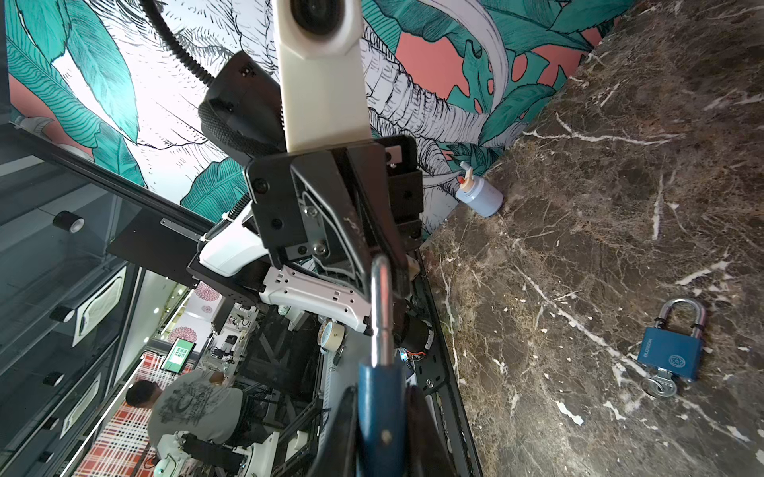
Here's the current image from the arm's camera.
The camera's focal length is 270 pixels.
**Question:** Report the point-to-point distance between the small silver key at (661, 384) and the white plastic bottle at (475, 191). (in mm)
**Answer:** Approximately 361 mm.

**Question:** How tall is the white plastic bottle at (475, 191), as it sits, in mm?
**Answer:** Its top is 85 mm up.

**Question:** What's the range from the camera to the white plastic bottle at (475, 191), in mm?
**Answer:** 524 mm from the camera.

